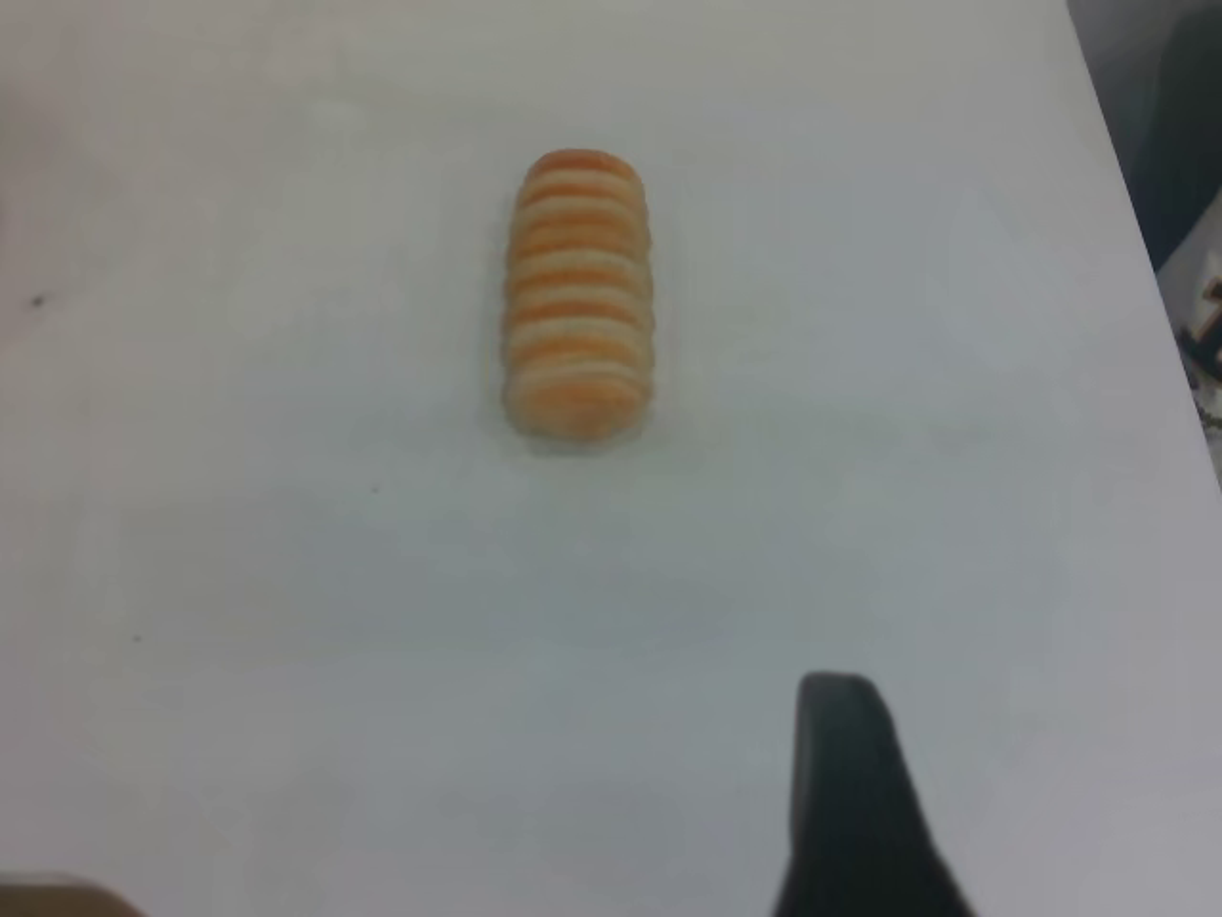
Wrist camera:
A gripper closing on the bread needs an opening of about 6.3 cm.
